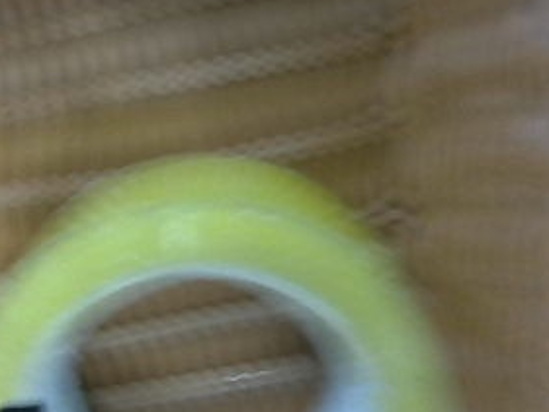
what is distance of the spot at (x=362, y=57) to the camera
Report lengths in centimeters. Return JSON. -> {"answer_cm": 25.0}
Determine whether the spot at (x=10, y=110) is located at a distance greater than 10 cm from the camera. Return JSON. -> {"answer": true}
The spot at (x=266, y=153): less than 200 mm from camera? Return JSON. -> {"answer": false}
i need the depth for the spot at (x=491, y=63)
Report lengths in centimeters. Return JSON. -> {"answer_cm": 21.7}
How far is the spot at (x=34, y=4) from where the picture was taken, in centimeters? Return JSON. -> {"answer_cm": 24.0}
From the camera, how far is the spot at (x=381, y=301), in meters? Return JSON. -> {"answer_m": 0.218}
